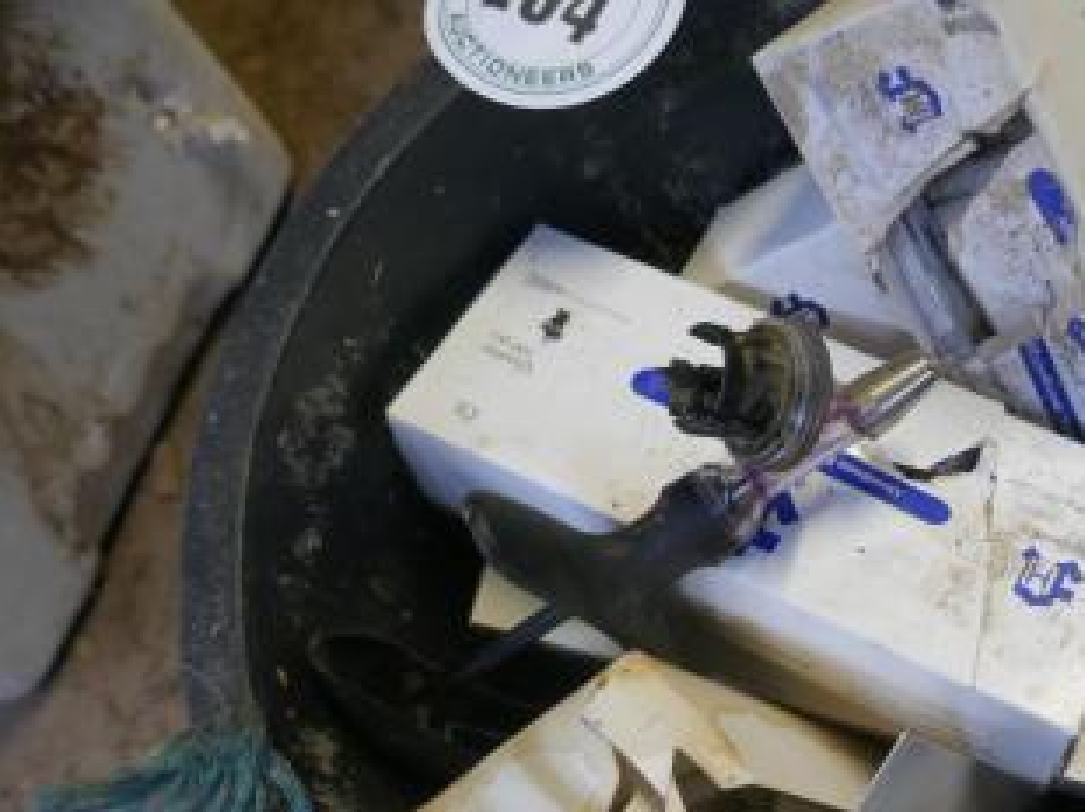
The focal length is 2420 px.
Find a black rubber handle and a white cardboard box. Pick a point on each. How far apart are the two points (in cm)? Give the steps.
Black rubber handle: pixel (614, 558), depth ~ 66.1 cm
White cardboard box: pixel (845, 544), depth ~ 66.8 cm
Difference across the image ~ 6.3 cm
Depth difference = 66.8 - 66.1 = 0.7 cm
Total distance = sqrt(difference across the image**2 + depth difference**2) = sqrt(6.3**2 + 0.7**2) = 6.3 cm
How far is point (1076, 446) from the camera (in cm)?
68.0
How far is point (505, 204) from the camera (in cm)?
72.9
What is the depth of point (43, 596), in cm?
95.0
